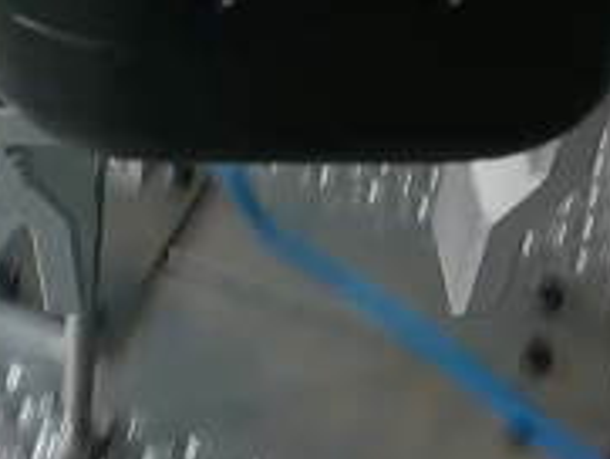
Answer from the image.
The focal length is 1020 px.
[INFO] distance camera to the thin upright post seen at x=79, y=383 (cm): 27.3
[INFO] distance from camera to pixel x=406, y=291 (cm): 36.7
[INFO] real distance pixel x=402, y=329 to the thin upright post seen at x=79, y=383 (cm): 12.4
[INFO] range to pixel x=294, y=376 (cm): 32.9
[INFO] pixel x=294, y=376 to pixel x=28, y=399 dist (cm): 8.4
